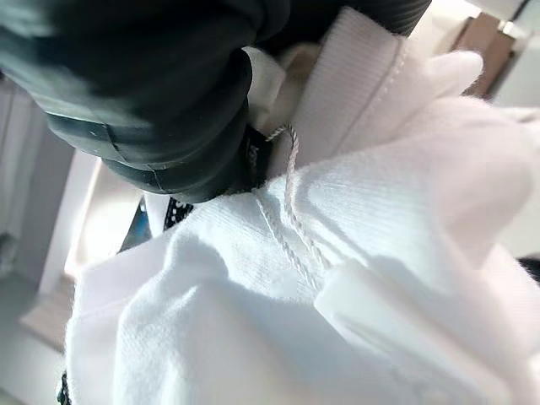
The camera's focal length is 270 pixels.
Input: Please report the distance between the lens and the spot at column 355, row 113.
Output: 8.0cm.
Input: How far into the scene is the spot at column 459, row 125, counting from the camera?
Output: 8.1cm.
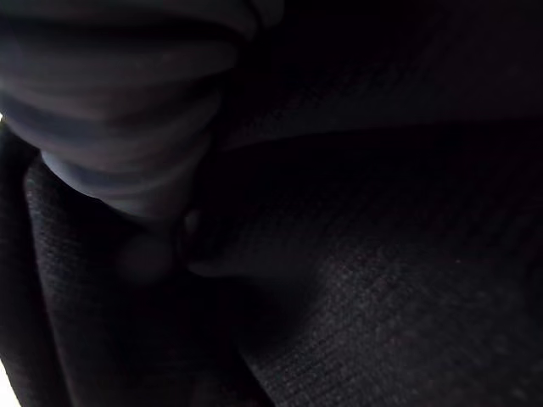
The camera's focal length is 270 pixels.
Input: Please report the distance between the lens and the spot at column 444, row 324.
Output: 6.7cm.
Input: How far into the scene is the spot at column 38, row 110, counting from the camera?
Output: 5.1cm.
